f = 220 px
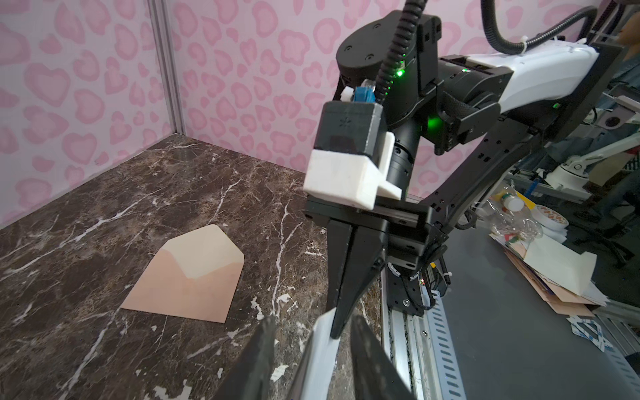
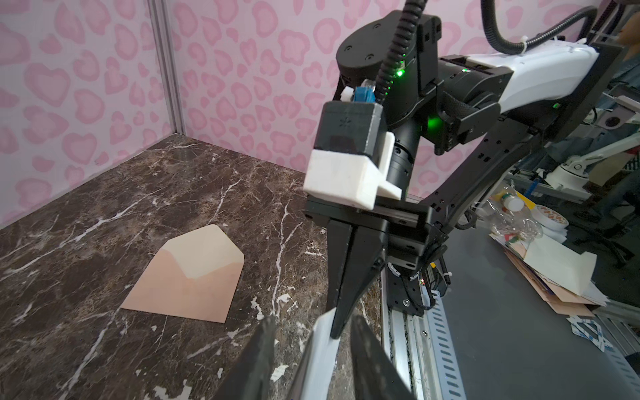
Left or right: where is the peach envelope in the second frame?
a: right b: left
b
